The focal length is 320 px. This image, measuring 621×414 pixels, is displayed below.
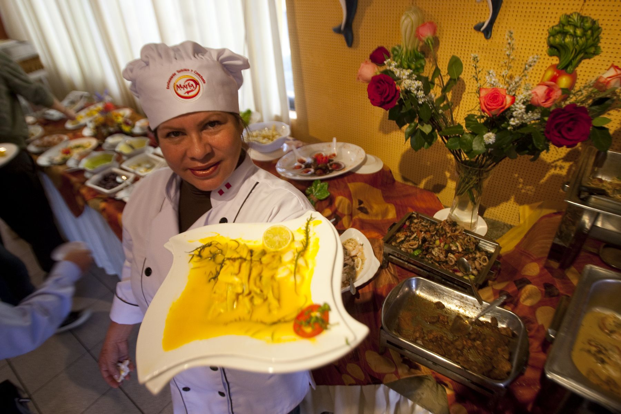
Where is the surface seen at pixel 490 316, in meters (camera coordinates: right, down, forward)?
(0.58, 0.36, 1.06)

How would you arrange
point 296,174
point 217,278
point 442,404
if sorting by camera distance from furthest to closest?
1. point 296,174
2. point 442,404
3. point 217,278

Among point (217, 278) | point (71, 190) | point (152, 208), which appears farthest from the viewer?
point (71, 190)

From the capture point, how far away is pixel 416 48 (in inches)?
55.4

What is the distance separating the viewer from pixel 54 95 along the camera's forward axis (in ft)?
14.1

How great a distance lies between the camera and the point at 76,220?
2.46 metres

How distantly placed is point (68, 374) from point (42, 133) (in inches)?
75.1

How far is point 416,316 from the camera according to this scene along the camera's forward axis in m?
1.10

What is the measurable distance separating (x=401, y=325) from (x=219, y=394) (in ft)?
2.18

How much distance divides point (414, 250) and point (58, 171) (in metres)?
2.34

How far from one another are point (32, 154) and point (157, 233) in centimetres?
209

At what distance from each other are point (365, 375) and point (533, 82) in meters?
1.33

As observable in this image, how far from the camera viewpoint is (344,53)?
1867 millimetres

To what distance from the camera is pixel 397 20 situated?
5.16ft

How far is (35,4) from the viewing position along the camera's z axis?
12.0 ft

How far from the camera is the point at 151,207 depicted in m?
1.18

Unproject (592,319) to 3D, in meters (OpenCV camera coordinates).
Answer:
(0.76, 0.30, 0.88)

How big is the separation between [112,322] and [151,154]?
1339mm

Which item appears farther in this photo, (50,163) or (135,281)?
(50,163)

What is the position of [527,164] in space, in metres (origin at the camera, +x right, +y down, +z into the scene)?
(0.98, -0.19, 1.47)

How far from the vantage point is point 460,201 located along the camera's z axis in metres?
1.41

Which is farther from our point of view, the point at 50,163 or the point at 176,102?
the point at 50,163

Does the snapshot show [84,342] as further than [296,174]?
Yes
